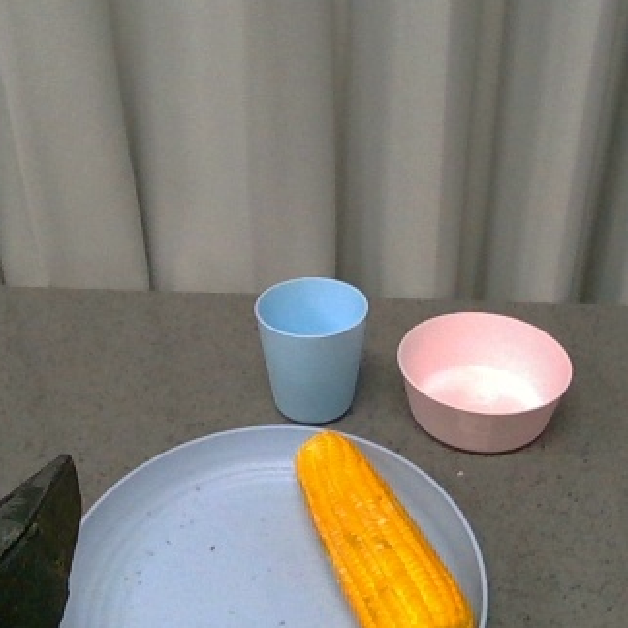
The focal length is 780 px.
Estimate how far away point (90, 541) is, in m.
0.426
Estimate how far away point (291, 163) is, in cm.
64.0
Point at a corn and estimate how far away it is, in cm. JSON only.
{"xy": [411, 611], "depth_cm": 35.9}
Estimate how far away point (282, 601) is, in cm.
41.5
